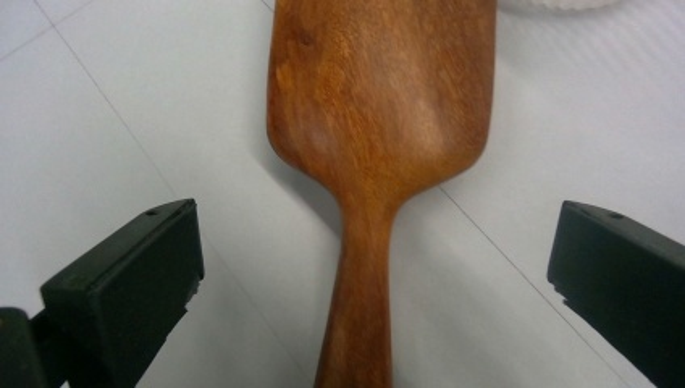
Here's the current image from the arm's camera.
Prompt: Quick one: the brush at x=380, y=104 or pixel x=172, y=81, which is farther out from the camera?
Response: pixel x=172, y=81

Prompt: Quick check: how far is pixel x=449, y=172 from the brush at x=380, y=104? Measure in centimetres.
Response: 3

Prompt: Of pixel x=296, y=236 and pixel x=427, y=167, which sits deeper in the scene?
Response: pixel x=296, y=236

Prompt: In this picture, how far from the camera is pixel x=146, y=70? Measure in centimetres.
Response: 18

Prompt: Let me know the depth of pixel x=449, y=80. Measure in centimetres.
Response: 10

Prompt: Which object lies further away from the lens, pixel x=50, y=222 or pixel x=449, y=172?
Response: pixel x=50, y=222

